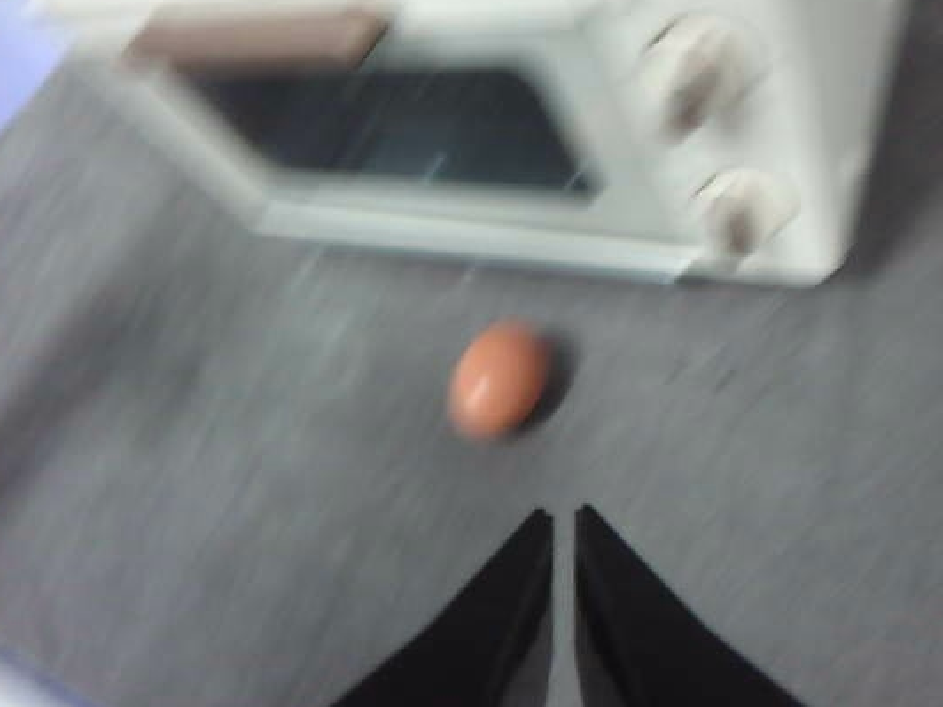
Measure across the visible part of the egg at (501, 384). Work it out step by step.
Actual size ≈ 4.4 cm
Edge pixels: (460, 357), (534, 406)
Apparent size = sqrt((534 - 460)^2 + (406 - 357)^2) = 89 px
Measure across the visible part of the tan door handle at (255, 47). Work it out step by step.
Actual size ≈ 2.3 cm
Edge pixels: (255, 13), (256, 68)
Apparent size = sqrt((256 - 255)^2 + (68 - 13)^2) = 55 px
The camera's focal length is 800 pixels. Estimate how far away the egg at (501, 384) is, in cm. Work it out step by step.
Distance from the camera = focal length * actual size / apparent size = 800 * 4.4 / 89 = 39.6 cm
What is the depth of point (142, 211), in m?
0.619
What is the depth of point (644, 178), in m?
0.341
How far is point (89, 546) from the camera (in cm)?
45.4
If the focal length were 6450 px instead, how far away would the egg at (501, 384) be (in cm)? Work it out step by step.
Distance from the camera = focal length * actual size / apparent size = 6450 * 4.4 / 89 = 318.9 cm
